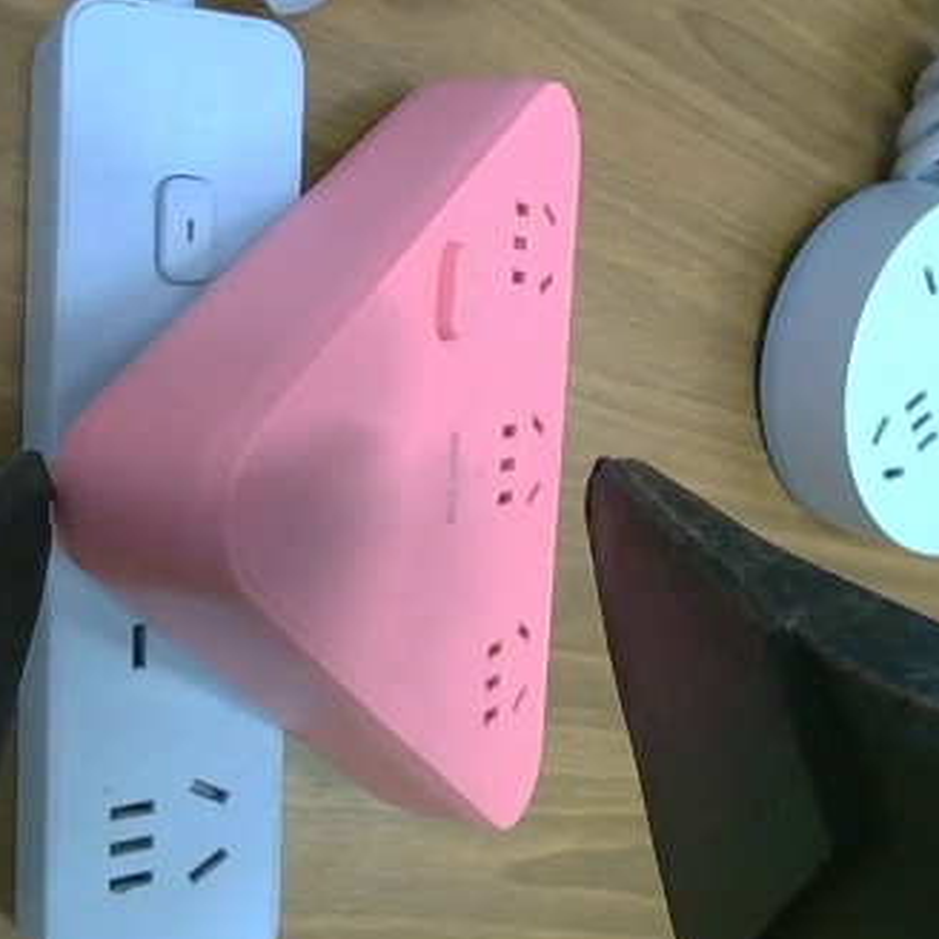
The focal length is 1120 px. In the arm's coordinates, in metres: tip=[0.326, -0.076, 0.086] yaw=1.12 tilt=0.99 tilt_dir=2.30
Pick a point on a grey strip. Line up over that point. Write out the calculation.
Grey strip: at (167, 757)
Spot straight below the gripper: (300, 474)
Error right in the picture ≈ -0.003 m
Error up in the picture ≈ -0.053 m
Picture right, in the arm's axes = (cos(yaw), sin(yaw)) = (cos(1.12), sin(1.12)) = (0.436, 0.900)
Picture up, in the arm's axes = (-sin(yaw), cos(yaw)) = (-0.900, 0.436)
Move = error right × picture right + error up × picture up = -0.003 × (0.436, 0.900) + (-0.053) × (-0.900, 0.436) = (0.046, -0.026) m
New position = tip + move = (0.326, -0.076) + (0.046, -0.026) = (0.372, -0.102) m
Length of the move = √(0.046² + (-0.026)²) = 0.053 m
Already lined up (within 0.02 m)? 0.053 ≥ 0.02, so no
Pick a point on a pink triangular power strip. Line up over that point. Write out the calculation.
Pink triangular power strip: at (385, 456)
Spot straight below the gripper: (300, 474)
Error right in the picture ≈ 0.020 m
Error up in the picture ≈ 0.001 m
Picture right, in the arm's axes = (cos(yaw), sin(yaw)) = (cos(1.12), sin(1.12)) = (0.436, 0.900)
Picture up, in the arm's axes = (-sin(yaw), cos(yaw)) = (-0.900, 0.436)
Move = error right × picture right + error up × picture up = 0.020 × (0.436, 0.900) + 0.001 × (-0.900, 0.436) = (0.008, 0.018) m
New position = tip + move = (0.326, -0.076) + (0.008, 0.018) = (0.334, -0.058) m
Length of the move = √(0.008² + 0.018²) = 0.01970 m
Already lined up (within 0.02 m)? 0.01970 < 0.02, so yes
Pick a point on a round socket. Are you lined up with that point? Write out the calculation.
Round socket: at (928, 370)
Spot straight below the gripper: (300, 474)
Error right in the picture ≈ 0.201 m
Error up in the picture ≈ 0.009 m
Picture right, in the arm's axes = (cos(yaw), sin(yaw)) = (cos(1.12), sin(1.12)) = (0.436, 0.900)
Picture up, in the arm's axes = (-sin(yaw), cos(yaw)) = (-0.900, 0.436)
Move = error right × picture right + error up × picture up = 0.201 × (0.436, 0.900) + 0.009 × (-0.900, 0.436) = (0.080, 0.185) m
New position = tip + move = (0.326, -0.076) + (0.080, 0.185) = (0.406, 0.109) m
Length of the move = √(0.080² + 0.185²) = 0.202 m
Lined up (within 0.02 m)? 0.202 ≥ 0.02, so no
